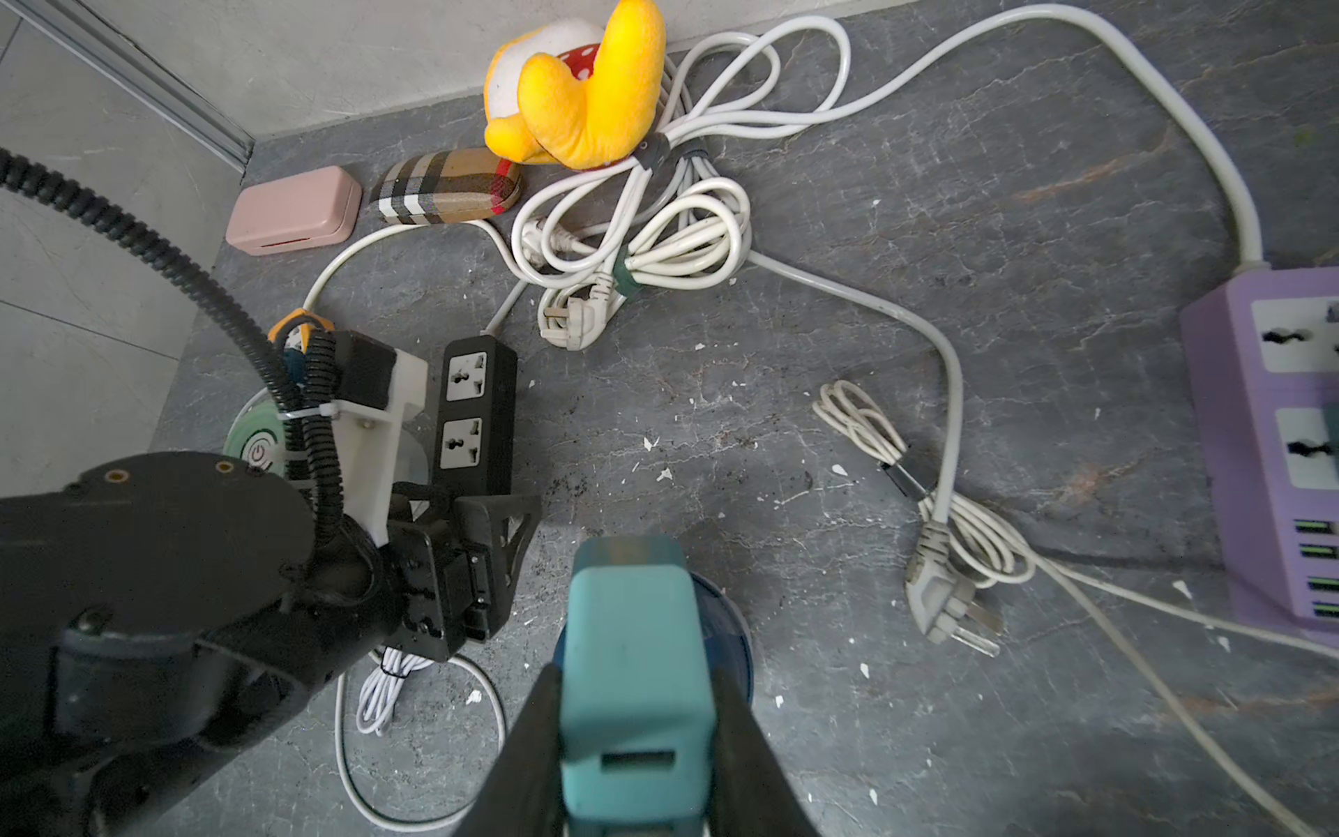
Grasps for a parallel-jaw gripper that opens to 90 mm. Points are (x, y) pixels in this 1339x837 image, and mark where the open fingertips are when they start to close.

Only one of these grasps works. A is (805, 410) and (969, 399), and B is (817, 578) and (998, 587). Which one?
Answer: A

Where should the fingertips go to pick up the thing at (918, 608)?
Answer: [[803, 434], [893, 396]]

